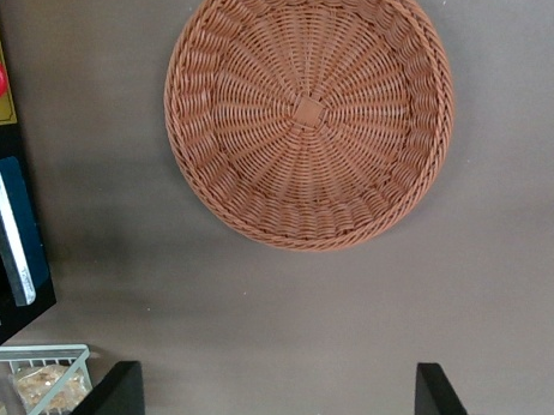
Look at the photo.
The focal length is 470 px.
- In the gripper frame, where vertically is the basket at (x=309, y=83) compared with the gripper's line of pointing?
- Up: 142 mm
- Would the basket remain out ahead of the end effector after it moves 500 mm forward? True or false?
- False
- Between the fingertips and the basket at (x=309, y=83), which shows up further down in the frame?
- The fingertips
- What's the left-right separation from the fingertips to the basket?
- Right: 6 mm
